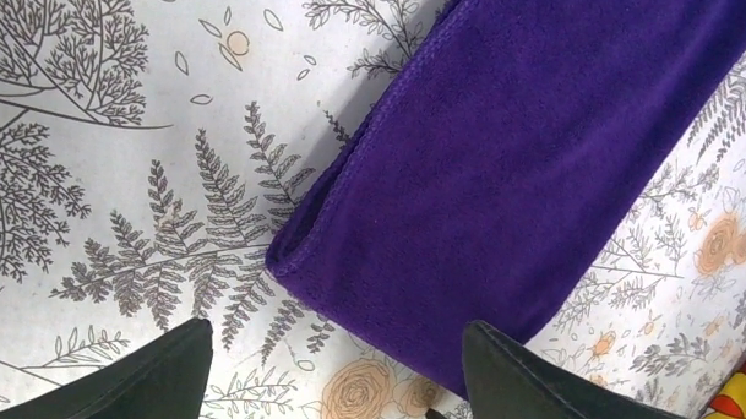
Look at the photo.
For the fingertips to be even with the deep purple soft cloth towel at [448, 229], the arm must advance 3.0 in.
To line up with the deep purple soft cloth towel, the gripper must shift right.
